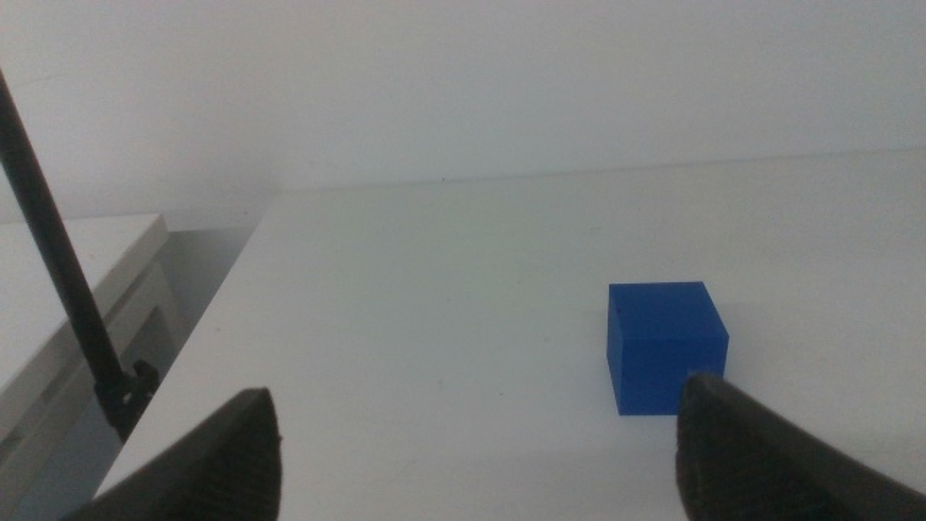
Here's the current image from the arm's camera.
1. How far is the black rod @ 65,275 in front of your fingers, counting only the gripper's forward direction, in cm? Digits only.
29.4
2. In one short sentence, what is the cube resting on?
The cube is resting on a white table.
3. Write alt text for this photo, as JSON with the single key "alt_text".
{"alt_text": "A blue cube on a white table, seen between two dark, blurry gripper fingers, with a black pole at the left."}
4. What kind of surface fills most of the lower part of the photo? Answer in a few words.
A plain white tabletop
